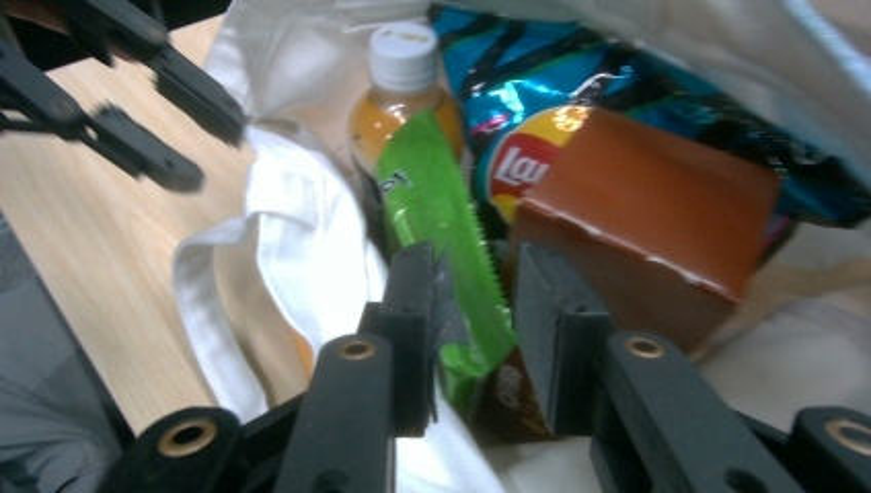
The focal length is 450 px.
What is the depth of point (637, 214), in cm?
11.5
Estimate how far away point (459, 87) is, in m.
0.188
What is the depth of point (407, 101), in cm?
20.0
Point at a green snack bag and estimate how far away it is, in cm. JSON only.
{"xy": [424, 190], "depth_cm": 17.7}
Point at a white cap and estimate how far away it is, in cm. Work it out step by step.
Location: (403, 42)
Edge pixels: (370, 56), (436, 56)
Apparent span = 436 - 370 = 66 px
Physical span ≈ 2.8 cm
Depth = focal length × physical span / apparent span = 450 × 2.8 / 66 = 19.1 cm
